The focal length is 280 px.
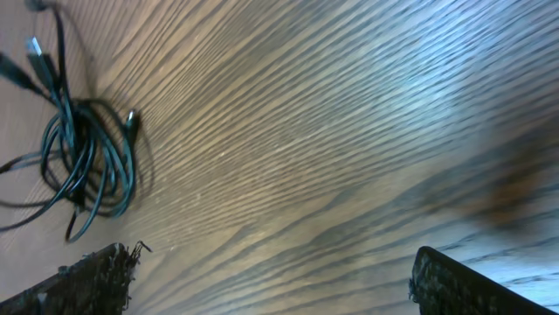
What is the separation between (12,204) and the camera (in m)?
0.527

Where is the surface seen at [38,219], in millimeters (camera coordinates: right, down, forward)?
(-381, 101, 449)

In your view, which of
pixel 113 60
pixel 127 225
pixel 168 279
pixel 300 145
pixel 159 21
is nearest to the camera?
pixel 300 145

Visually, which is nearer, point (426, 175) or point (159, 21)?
point (426, 175)

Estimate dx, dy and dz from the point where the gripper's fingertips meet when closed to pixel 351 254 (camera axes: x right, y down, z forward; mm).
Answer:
(37, 14, 47)

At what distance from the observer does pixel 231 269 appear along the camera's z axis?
19.7 centimetres

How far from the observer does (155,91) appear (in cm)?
20.6

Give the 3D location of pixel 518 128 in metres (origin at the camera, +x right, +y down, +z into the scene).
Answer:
(0.082, -0.009, 0.096)

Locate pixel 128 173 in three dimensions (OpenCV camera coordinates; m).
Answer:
(-0.128, 0.015, 0.245)

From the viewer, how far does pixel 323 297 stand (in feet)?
0.513

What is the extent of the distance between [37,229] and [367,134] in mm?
570

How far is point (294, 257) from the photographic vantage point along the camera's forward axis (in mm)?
163

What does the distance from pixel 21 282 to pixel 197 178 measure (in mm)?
713

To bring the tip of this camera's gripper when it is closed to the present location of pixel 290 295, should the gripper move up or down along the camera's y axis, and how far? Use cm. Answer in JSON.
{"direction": "down", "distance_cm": 4.9}

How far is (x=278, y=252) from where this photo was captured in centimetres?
16.9

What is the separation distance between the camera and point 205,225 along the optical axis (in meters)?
0.204

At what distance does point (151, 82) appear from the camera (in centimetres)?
20.7

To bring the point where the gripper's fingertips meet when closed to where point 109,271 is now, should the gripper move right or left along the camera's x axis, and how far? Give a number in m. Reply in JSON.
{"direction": "left", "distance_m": 0.047}

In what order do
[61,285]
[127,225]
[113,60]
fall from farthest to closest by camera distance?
[127,225], [113,60], [61,285]

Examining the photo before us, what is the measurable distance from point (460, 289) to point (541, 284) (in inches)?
2.28

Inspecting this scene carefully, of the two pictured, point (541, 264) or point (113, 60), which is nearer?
point (541, 264)

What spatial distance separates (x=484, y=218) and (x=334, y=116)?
2.80 inches

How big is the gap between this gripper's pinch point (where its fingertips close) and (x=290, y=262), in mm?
76

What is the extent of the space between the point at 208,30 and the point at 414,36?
113 millimetres

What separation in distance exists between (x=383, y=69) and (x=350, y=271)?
0.323ft

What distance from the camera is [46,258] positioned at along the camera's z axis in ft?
1.538

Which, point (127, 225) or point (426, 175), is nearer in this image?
point (426, 175)
